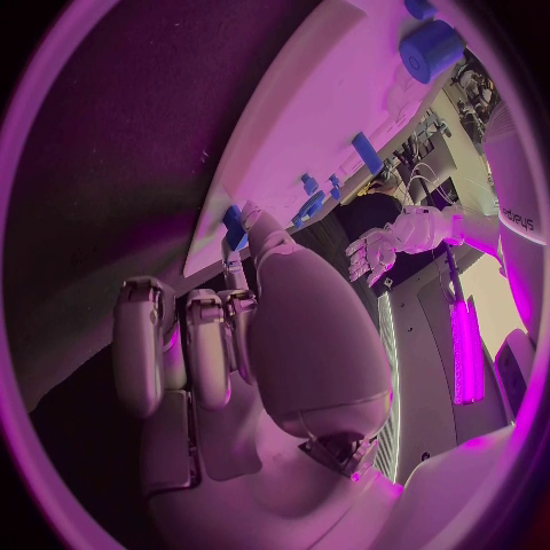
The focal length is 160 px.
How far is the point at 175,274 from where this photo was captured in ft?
0.512

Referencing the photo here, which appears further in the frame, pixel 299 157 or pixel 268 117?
pixel 299 157

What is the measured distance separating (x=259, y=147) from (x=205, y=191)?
1.85 inches

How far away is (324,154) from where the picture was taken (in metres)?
0.119

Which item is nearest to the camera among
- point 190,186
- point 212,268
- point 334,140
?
point 190,186

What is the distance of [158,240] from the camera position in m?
0.093

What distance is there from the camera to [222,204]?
0.108m

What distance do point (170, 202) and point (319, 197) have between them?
0.251m

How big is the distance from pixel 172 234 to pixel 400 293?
3055 mm

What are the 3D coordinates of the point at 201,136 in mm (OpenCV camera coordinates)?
(-34, -53, 59)

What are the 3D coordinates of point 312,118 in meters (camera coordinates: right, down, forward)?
(0.023, -0.069, 0.067)

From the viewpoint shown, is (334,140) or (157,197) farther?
(334,140)

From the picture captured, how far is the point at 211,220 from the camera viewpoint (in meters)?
0.115

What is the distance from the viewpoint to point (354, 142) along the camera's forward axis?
0.396 ft

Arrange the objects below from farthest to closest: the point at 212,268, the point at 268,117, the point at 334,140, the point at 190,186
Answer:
the point at 212,268 → the point at 334,140 → the point at 190,186 → the point at 268,117

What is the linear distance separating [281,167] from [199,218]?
66 mm

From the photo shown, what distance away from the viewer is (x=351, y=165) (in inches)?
8.66

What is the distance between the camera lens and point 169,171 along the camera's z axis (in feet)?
0.200

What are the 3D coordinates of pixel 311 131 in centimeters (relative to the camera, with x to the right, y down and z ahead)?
(2.5, -7.1, 7.8)

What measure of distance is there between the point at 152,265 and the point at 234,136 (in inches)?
4.13

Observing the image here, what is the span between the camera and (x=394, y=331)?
65.53 inches

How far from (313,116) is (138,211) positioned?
0.341 ft

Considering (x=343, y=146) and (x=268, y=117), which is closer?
(x=268, y=117)
